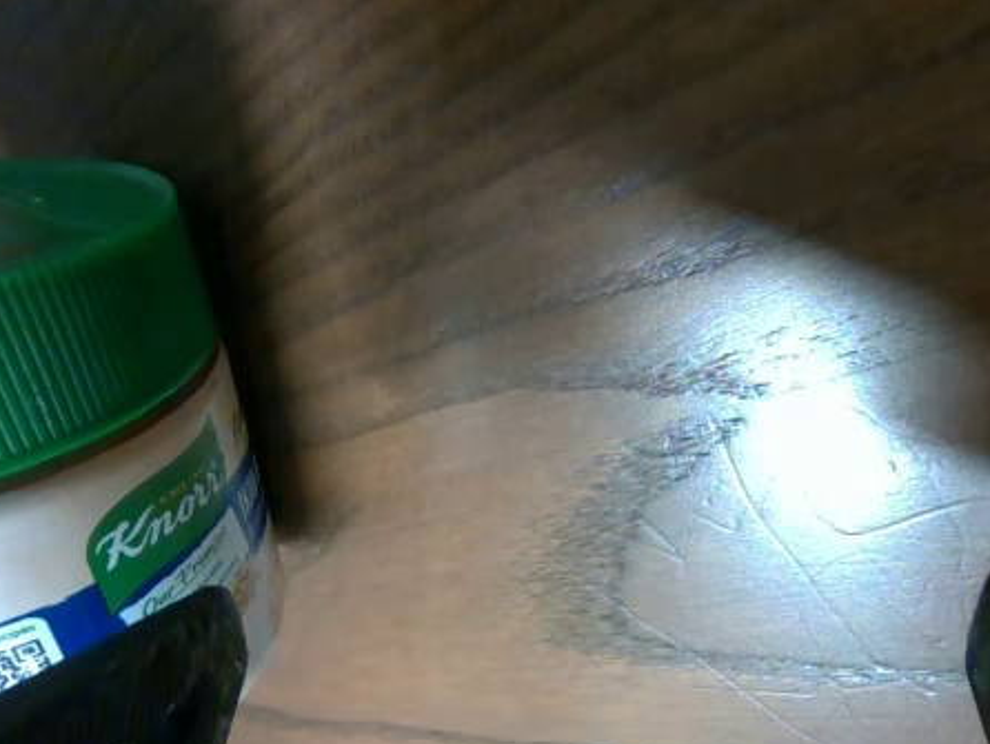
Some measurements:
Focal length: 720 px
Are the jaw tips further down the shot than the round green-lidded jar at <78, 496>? Yes.
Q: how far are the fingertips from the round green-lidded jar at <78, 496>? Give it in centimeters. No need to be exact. 7 cm in a straight line.
